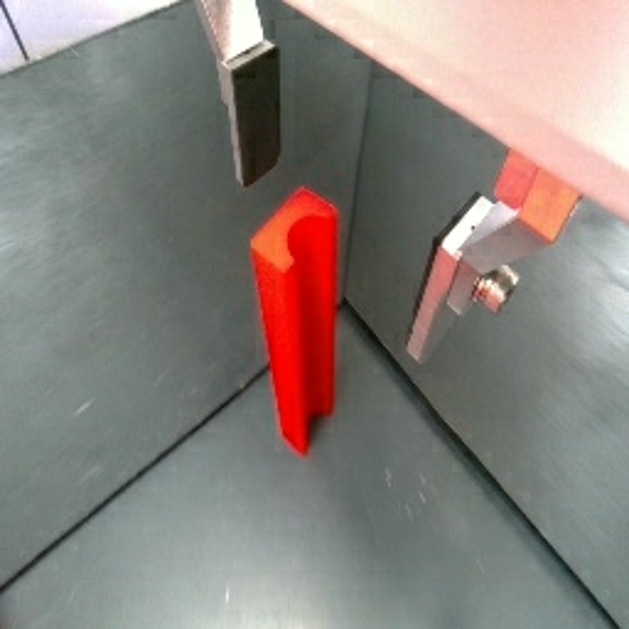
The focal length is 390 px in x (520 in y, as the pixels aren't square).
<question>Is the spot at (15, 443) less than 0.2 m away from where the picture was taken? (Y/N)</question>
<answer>N</answer>
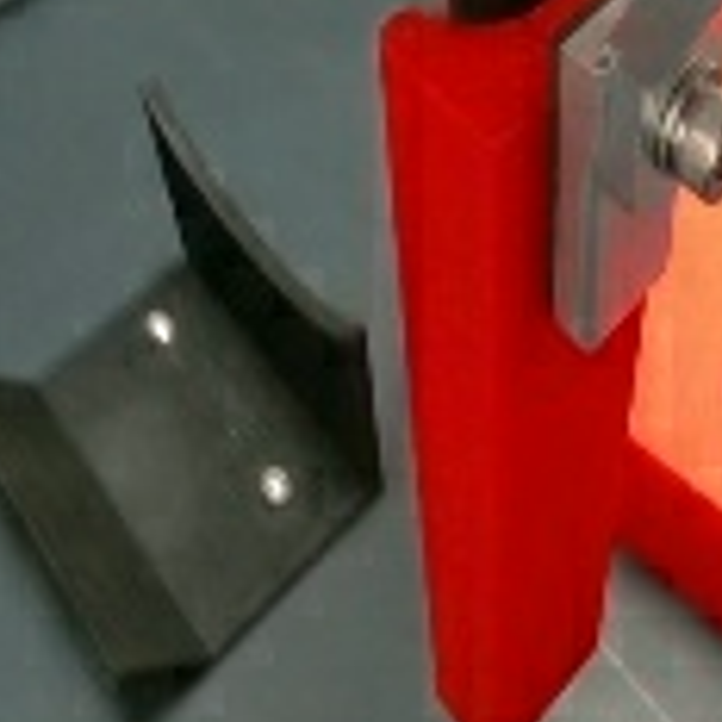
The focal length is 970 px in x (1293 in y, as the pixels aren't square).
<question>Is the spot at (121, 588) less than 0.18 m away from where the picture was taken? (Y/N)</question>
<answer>N</answer>
